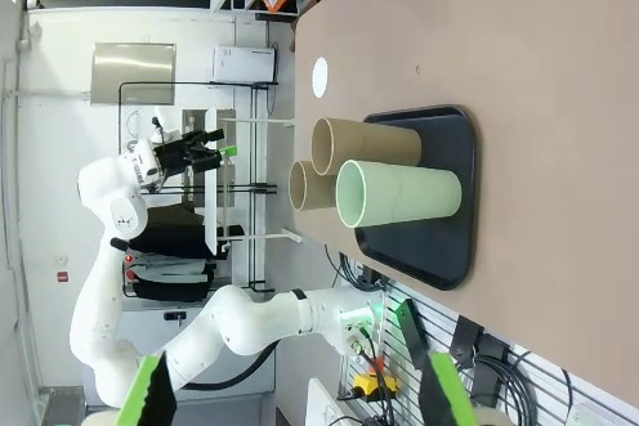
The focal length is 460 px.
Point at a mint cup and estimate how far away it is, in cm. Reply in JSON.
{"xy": [378, 193], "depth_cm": 55.0}
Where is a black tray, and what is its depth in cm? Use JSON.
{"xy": [432, 250], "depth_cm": 67.2}
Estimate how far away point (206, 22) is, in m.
4.20
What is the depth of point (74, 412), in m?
4.34
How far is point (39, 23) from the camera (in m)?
3.86
